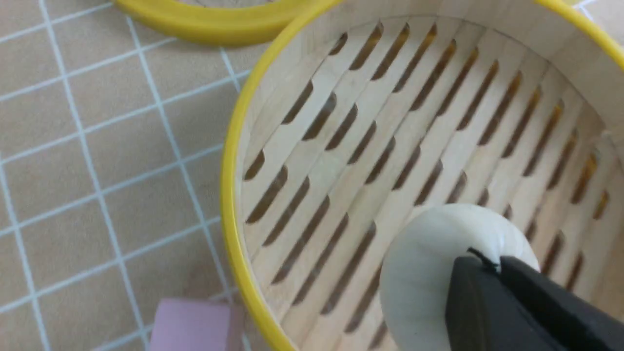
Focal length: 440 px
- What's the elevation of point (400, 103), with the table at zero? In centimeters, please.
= 2.6
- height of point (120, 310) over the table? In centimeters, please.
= 0.0
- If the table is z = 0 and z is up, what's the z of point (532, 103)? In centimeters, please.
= 2.1
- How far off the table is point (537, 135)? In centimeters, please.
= 2.6
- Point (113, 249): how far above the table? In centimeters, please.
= 0.0
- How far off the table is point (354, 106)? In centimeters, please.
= 2.5
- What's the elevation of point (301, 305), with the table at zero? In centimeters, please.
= 3.2
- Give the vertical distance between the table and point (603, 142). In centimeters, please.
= 3.1
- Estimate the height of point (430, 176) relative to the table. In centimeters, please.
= 2.4
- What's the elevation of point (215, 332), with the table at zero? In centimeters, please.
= 3.5
